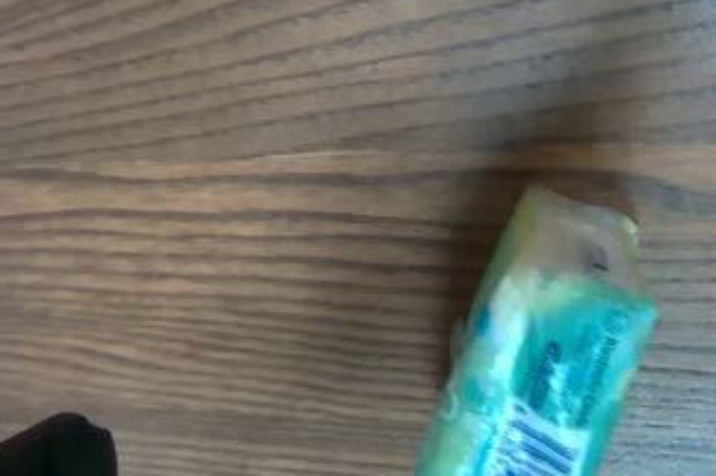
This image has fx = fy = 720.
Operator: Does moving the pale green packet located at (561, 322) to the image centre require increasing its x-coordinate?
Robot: no
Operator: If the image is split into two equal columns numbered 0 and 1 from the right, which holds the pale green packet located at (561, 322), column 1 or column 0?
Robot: column 0
